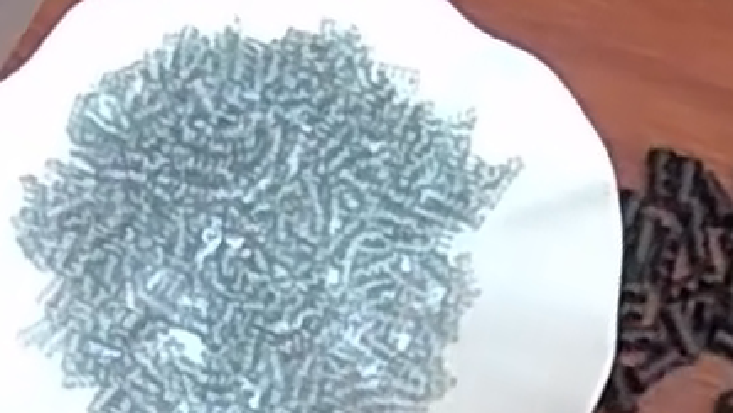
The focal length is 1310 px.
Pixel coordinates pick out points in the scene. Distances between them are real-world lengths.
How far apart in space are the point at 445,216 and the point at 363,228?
0.079 feet

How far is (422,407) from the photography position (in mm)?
358

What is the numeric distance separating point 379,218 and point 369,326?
3.2cm

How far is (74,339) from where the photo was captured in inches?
14.06

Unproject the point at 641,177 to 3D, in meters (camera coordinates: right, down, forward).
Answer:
(0.082, -0.008, 0.394)

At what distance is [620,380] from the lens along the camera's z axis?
1.199 ft

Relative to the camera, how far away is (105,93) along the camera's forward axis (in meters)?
0.384

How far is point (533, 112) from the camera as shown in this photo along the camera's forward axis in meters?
0.384

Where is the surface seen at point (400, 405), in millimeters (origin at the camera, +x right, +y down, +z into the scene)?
(9, 54, 359)

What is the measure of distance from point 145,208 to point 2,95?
54 mm

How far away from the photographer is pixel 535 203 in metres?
0.374

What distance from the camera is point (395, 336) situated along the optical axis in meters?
0.367

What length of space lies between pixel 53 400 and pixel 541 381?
0.130m

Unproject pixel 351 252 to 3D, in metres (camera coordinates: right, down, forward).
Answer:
(-0.004, 0.013, 0.375)

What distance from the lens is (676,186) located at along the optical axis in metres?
0.394

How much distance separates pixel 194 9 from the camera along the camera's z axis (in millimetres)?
396

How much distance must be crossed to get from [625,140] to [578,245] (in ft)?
0.165

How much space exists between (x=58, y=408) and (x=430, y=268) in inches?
4.34
